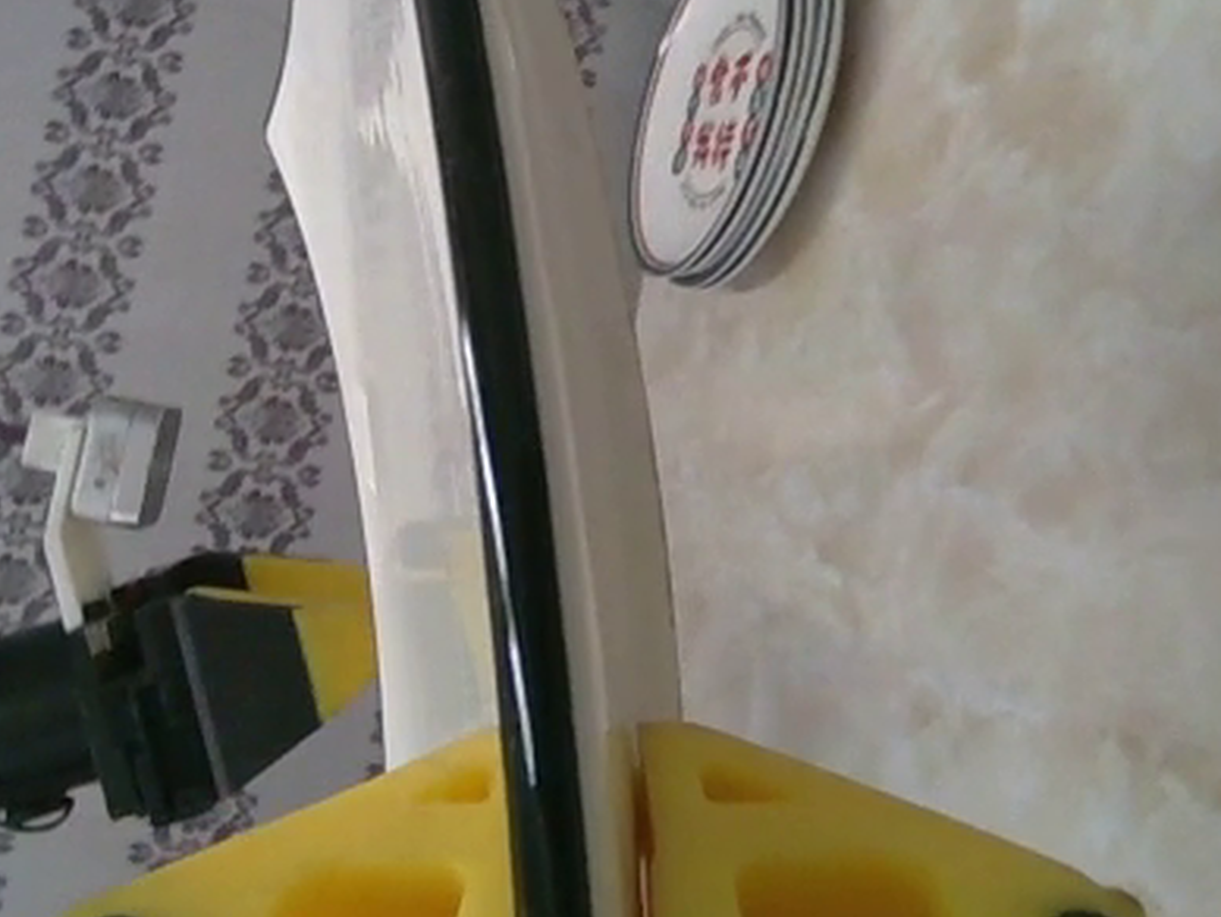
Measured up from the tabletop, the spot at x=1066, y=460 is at 0.0 cm.
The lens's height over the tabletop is 24.4 cm.
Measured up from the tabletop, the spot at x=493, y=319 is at 23.0 cm.
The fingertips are 21.1 cm off the tabletop.
